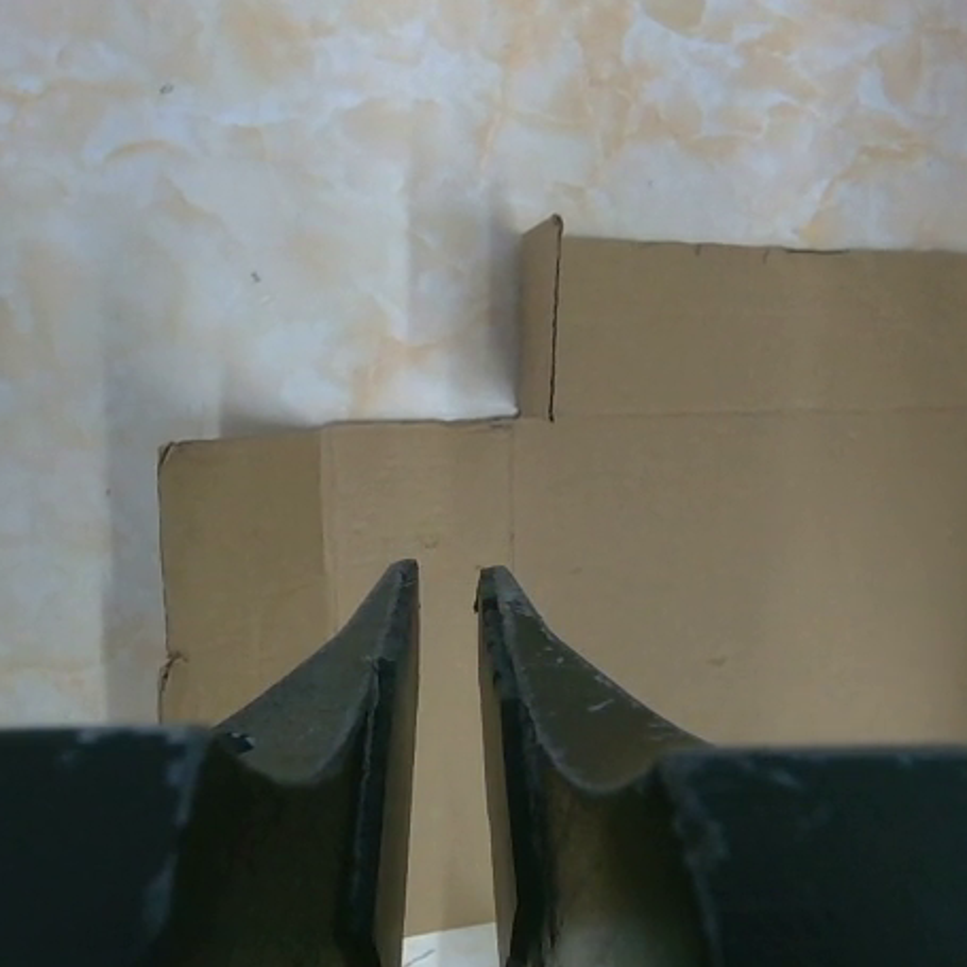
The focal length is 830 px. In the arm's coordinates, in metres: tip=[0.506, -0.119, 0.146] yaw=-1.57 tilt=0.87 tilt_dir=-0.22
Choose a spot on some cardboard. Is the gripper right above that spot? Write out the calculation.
Cardboard: at (804, 489)
Where the gripper would land: (369, 529)
Offset right in the image ≈ 0.166 m
Offset up in the image ≈ 0.011 m
Image right, in the arm's axes = (cos(yaw), sin(yaw)) = (cos(-1.57), sin(-1.57)) = (0.001, -1.000)
Image up, in the arm's axes = (-sin(yaw), cos(yaw)) = (1.000, 0.001)
Move = offset right × image right + offset up × image up = 0.166 × (0.001, -1.000) + 0.011 × (1.000, 0.001) = (0.011, -0.166) m
Goal = tip + move = (0.506, -0.119) + (0.011, -0.166) = (0.517, -0.285) m
Distance to move = √(0.011² + (-0.166)²) = 0.166 m
Lined up (within 0.02 m)? 0.166 ≥ 0.02, so no
